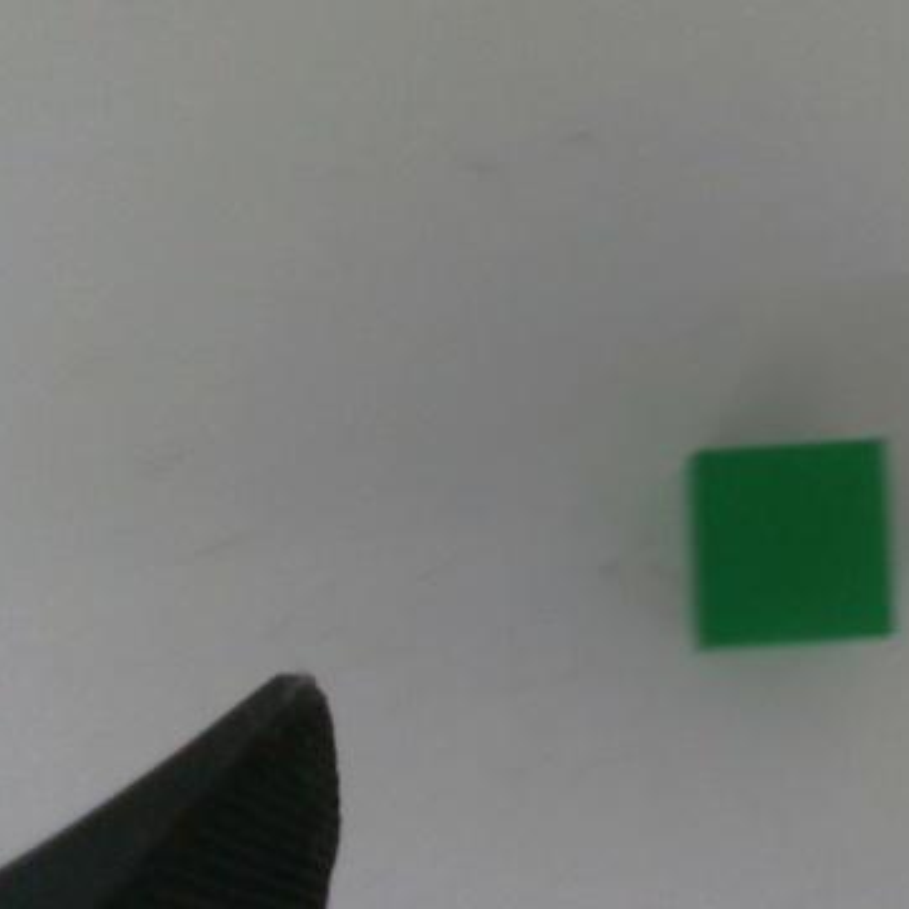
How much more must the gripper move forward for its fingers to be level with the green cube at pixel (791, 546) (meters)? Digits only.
0.187
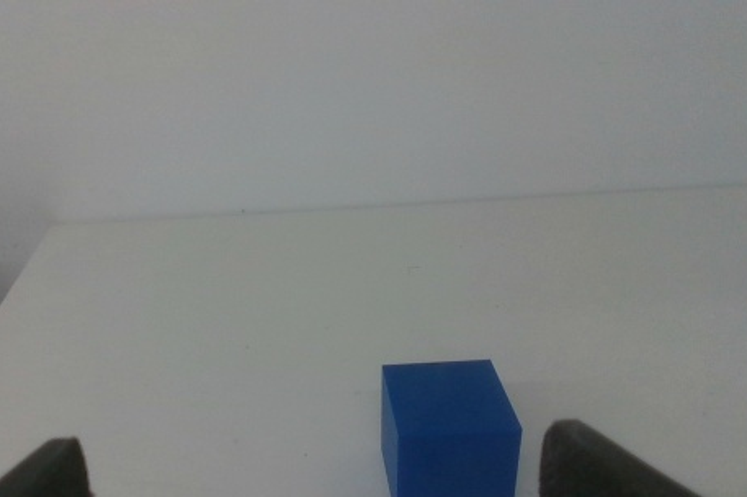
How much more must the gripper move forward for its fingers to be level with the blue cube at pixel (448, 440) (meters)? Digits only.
0.154
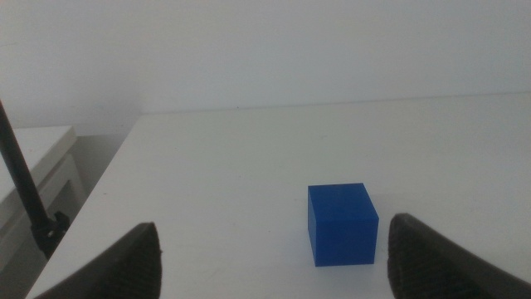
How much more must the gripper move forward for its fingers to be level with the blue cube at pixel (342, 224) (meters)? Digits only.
0.154
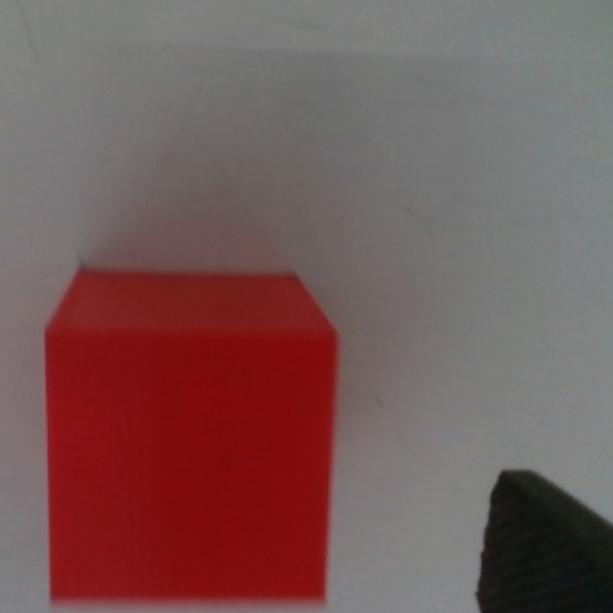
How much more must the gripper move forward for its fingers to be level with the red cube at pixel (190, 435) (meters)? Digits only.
0.029
